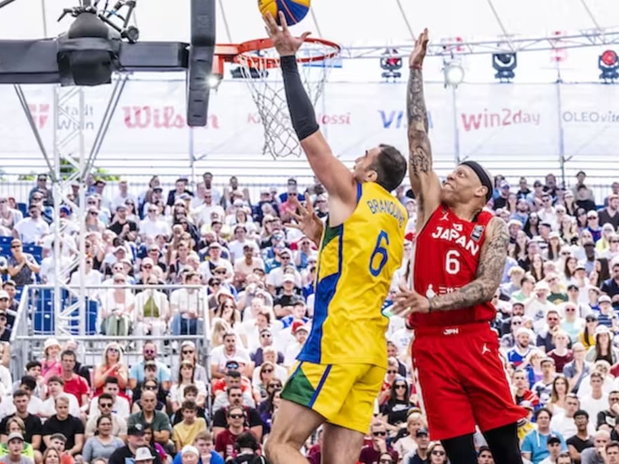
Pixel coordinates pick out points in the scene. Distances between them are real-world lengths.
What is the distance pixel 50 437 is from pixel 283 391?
25.7ft

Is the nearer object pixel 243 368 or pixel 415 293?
pixel 415 293

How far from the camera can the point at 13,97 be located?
95.2ft

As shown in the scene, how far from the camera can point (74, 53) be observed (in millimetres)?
11565

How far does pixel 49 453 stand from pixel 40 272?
6.44 metres

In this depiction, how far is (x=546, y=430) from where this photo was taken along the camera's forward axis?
16.1 m

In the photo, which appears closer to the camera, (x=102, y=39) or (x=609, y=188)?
(x=102, y=39)

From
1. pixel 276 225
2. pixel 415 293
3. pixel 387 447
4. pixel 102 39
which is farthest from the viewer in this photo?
pixel 276 225

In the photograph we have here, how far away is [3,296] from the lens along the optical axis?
59.1 ft

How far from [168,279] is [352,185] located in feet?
43.1

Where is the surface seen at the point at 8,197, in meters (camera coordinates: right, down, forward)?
(-5.24, -0.61, 24.92)

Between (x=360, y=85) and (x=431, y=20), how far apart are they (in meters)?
4.54

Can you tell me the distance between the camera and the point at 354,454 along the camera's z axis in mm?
8005

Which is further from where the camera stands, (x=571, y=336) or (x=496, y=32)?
(x=496, y=32)

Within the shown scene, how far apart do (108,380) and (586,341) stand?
21.4ft

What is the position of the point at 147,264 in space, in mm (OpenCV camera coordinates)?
(-2246, 446, 19853)

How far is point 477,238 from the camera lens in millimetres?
8391

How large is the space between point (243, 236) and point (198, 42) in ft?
37.0

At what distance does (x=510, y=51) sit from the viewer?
87.0 feet

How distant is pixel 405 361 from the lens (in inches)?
707

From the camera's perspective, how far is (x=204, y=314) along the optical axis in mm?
17853

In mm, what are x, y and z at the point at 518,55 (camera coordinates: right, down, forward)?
(5043, -4252, 34326)

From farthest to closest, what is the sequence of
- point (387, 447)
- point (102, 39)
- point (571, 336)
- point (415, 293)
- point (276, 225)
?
point (276, 225) > point (571, 336) > point (387, 447) > point (102, 39) > point (415, 293)
